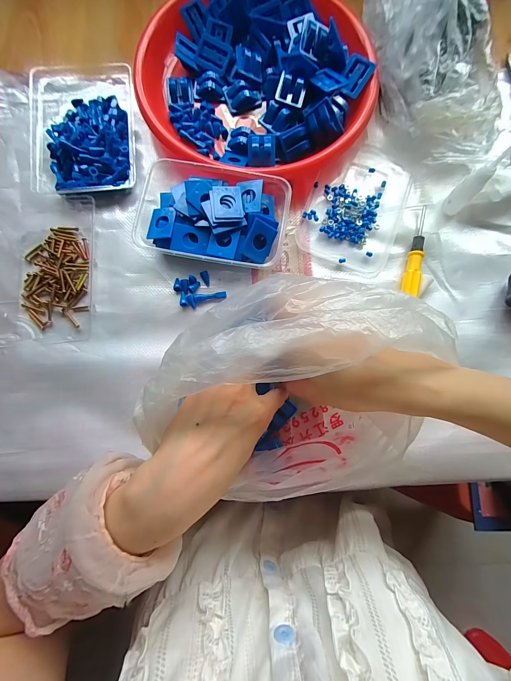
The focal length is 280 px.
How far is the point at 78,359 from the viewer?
0.328 meters

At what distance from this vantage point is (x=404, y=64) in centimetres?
33.7

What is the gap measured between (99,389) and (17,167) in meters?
0.314

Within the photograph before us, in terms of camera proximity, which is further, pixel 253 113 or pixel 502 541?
pixel 502 541

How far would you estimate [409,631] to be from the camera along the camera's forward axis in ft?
0.672

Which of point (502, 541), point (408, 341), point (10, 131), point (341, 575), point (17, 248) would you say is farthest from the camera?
point (502, 541)

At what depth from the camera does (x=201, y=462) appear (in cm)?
20.3

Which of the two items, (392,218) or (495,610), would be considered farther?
(495,610)

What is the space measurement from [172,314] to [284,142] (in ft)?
0.842

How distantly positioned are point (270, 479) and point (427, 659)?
0.151 meters

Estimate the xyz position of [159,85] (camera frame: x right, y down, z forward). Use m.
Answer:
(-0.124, -0.329, 0.366)

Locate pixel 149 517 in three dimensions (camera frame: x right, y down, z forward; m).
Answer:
(-0.072, 0.121, 0.193)

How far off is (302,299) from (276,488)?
16.0 cm

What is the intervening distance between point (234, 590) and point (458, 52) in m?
0.644

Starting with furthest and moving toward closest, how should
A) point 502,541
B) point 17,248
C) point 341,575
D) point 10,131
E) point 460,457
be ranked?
point 502,541 → point 10,131 → point 17,248 → point 460,457 → point 341,575

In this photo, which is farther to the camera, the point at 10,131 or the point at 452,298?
the point at 10,131

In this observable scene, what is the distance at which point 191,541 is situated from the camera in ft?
1.015

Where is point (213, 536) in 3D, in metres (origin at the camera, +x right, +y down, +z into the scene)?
(-0.046, 0.215, 0.313)

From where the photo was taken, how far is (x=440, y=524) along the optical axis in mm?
1101

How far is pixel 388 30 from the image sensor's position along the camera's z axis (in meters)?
0.350

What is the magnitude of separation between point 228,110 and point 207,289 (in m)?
0.254

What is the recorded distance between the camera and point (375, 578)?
0.248m

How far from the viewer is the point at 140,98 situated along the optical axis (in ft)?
1.158
